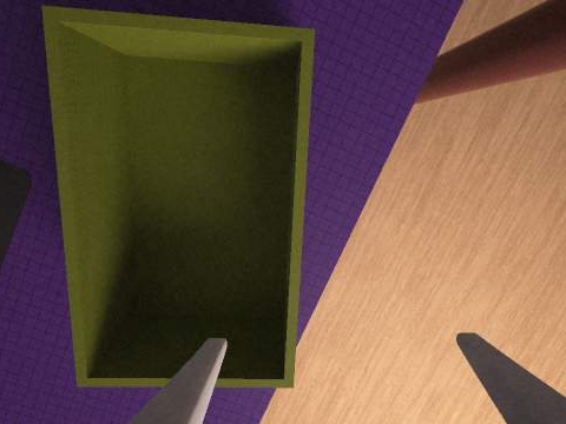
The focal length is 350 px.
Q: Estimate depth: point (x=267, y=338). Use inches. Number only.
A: 11.8
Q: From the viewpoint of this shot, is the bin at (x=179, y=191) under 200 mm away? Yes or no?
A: No
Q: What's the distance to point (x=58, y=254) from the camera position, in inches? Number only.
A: 12.8
